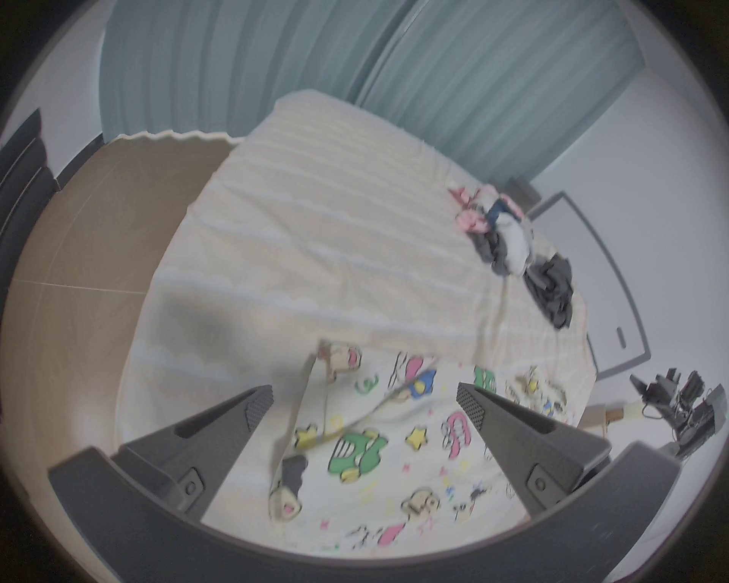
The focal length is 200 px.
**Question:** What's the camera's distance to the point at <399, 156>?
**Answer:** 54.5cm

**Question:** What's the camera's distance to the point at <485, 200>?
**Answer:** 51.4cm

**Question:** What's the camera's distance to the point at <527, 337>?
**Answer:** 38.2cm

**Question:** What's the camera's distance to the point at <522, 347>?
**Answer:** 35.2cm

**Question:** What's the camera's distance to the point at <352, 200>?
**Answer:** 31.4cm

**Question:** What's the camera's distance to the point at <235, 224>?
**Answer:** 20.0cm

